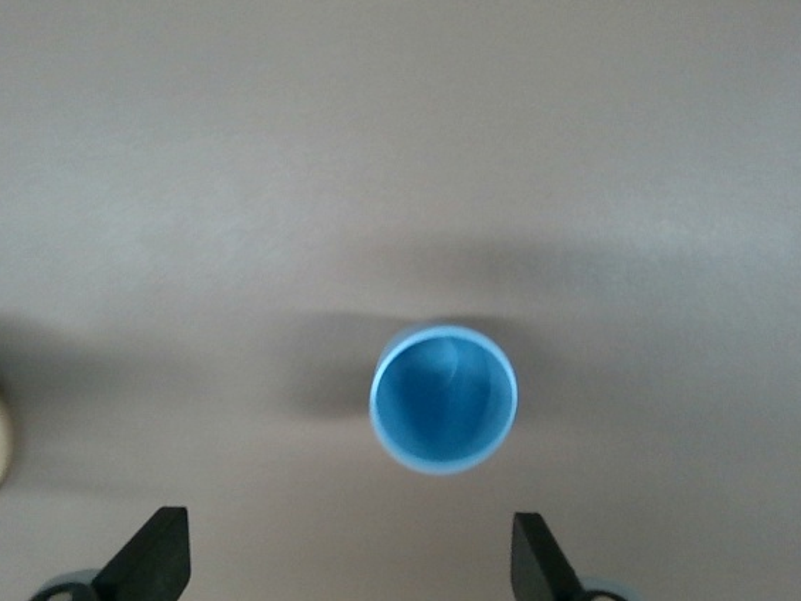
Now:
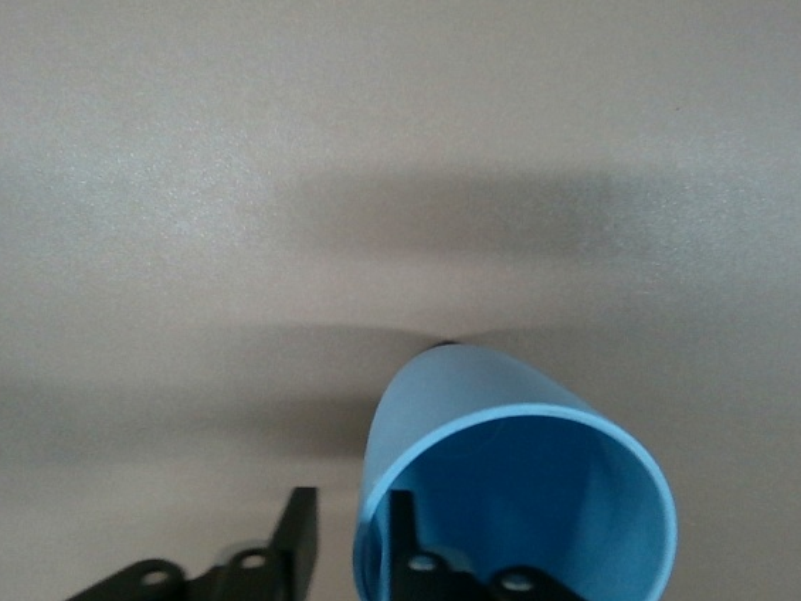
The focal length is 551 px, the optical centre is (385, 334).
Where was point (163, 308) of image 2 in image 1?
[262, 303]
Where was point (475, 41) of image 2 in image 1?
[435, 163]
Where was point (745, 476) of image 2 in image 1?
[600, 411]
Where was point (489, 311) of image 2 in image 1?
[445, 308]
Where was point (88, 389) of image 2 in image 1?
[215, 349]
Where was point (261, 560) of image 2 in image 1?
on the gripper
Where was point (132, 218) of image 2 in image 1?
[248, 253]
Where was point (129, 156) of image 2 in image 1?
[249, 220]
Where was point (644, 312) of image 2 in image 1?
[534, 310]
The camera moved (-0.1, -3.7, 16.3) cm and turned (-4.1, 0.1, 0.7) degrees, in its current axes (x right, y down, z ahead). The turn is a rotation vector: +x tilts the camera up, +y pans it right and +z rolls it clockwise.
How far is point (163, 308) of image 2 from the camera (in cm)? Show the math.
Match in image 1: (262, 303)
Lens distortion: small
Without the rotation = (262, 303) rotated by (4.1, -0.1, -0.7) degrees = (260, 265)
Disparity in x = 260 - 163 = 97 px
Pixels from centre = 260 - 385 = -125 px
Depth = (focal length * move right - pixels from centre * move ahead) / disparity = (551 * (-0.1) - (-125) * 16.3) / 97 = (-55.1 - (-2037.5)) / 97 = 1982.4 / 97 = 20.4 cm
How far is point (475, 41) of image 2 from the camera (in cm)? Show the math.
Match in image 1: (435, 163)
Lens distortion: small
Without the rotation = (435, 163) rotated by (4.1, -0.1, -0.7) degrees = (433, 118)
Disparity in y = 118 - 41 = 77 px
Pixels from centre = 118 - 334 = -216 px
Depth = (focal length * move down - pixels from centre * move ahead) / disparity = (551 * (-3.7) - (-216) * 16.3) / 77 = (-2038.7 - (-3520.8)) / 77 = 1482.1 / 77 = 19.2 cm
